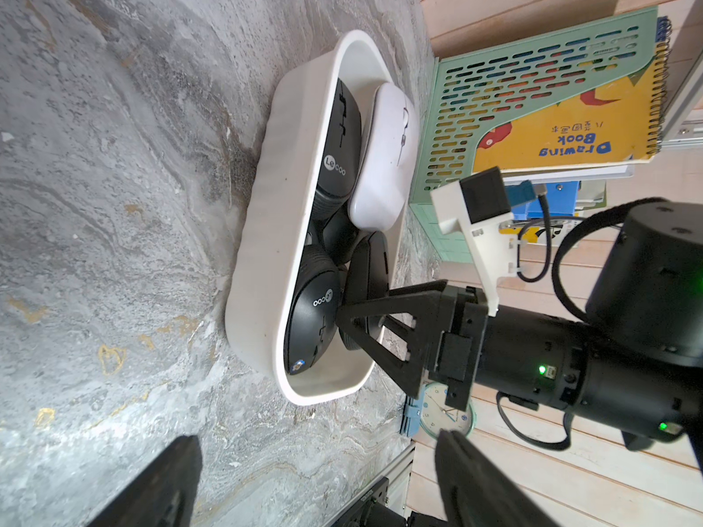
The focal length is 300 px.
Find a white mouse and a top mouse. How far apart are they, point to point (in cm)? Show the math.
White mouse: pixel (389, 153), depth ≈ 24.6 cm
Top mouse: pixel (341, 151), depth ≈ 20.7 cm
Offset in the image plane ≈ 4.4 cm
Depth offset = 24.6 - 20.7 = 3.9 cm
Distance = √(offset in the image plane² + depth offset²) = √(4.4² + 3.9²) = 5.9 cm
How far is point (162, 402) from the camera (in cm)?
18.5
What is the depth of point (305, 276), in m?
0.20
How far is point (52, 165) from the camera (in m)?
0.13
